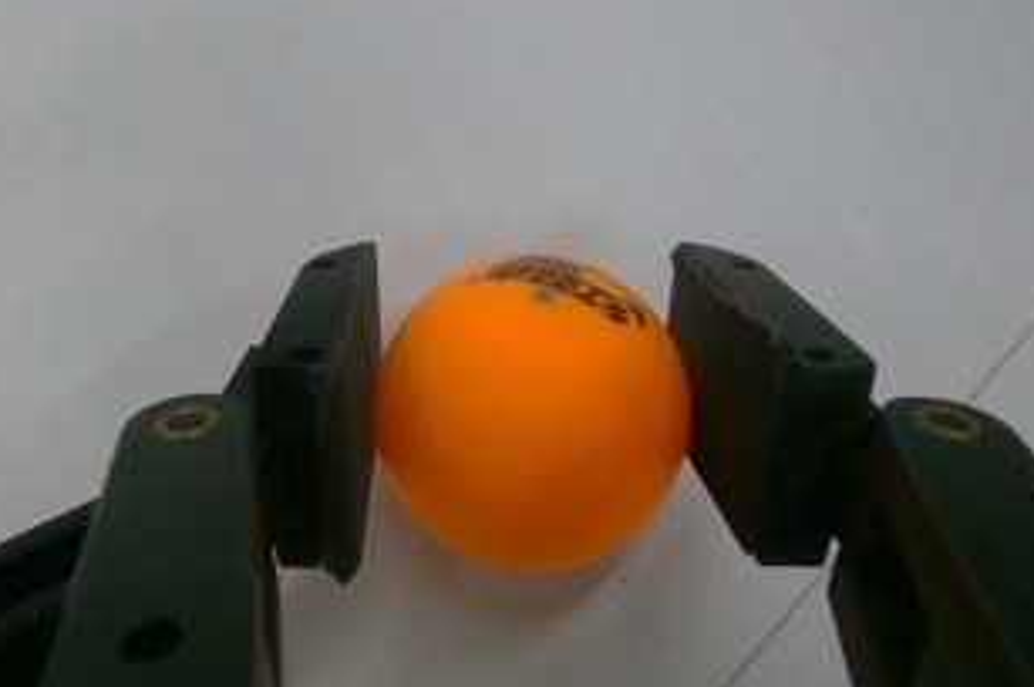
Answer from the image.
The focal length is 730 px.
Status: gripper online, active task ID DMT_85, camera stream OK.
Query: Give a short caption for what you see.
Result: Ball between two gripper fingers
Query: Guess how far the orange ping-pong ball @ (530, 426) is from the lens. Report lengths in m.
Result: 0.079 m.
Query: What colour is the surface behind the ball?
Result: The surface is a pale grey or white.
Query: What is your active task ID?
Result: My active task ID is DMT_85.
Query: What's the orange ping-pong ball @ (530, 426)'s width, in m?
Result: 0.038 m.
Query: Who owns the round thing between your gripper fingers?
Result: I can't tell who owns it from this photo.
